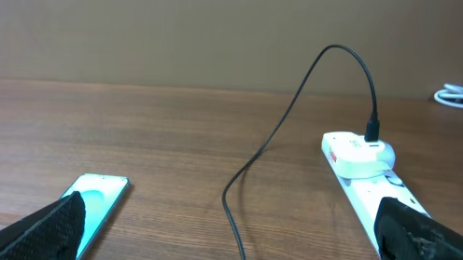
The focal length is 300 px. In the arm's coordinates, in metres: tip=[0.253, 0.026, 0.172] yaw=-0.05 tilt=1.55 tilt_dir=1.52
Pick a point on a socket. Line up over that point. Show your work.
Socket: at (373, 186)
Going straight down, the gripper lands: below the image
Gap right in the image ≈ 0.158 m
Gap up in the image ≈ 0.192 m
Image right, in the arm's axes = (cos(yaw), sin(yaw)) = (cos(-0.05), sin(-0.05)) = (0.999, -0.050)
Image up, in the arm's axes = (-sin(yaw), cos(yaw)) = (0.050, 0.999)
Move = gap right × image right + gap up × image up = 0.158 × (0.999, -0.050) + 0.192 × (0.050, 0.999) = (0.167, 0.184) m
Goal = tip + move = (0.253, 0.026) + (0.167, 0.184) = (0.420, 0.210) m
Distance to move = √(0.167² + 0.184²) = 0.248 m
Lined up before the move (within 0.02 m)? 0.248 ≥ 0.02, so no
